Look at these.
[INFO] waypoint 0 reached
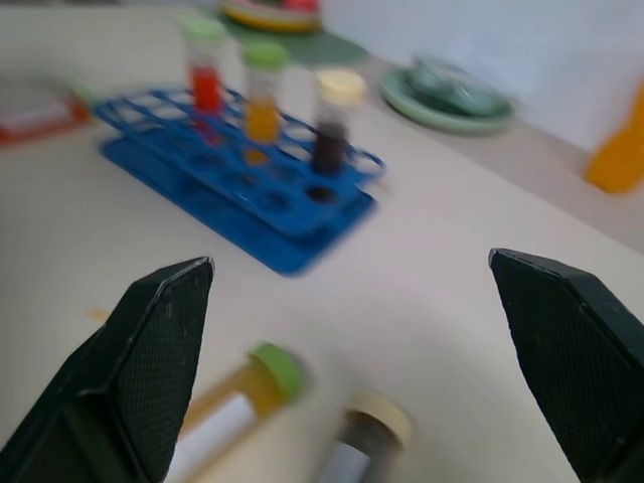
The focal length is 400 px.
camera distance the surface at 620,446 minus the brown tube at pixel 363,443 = -128 millimetres
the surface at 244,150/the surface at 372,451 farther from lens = The surface at 244,150
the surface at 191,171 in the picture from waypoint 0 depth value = 319 millimetres
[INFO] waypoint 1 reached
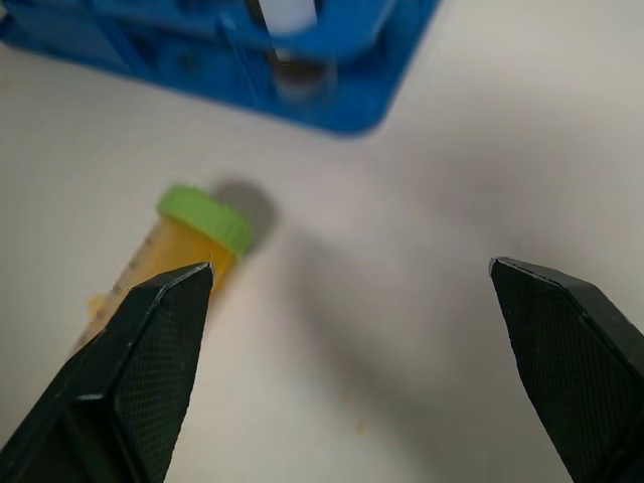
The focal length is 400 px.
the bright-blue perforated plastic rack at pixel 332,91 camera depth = 171 millimetres
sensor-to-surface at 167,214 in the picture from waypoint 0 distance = 334 millimetres
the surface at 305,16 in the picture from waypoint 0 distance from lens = 760 millimetres
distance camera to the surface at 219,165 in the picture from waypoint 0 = 332 millimetres
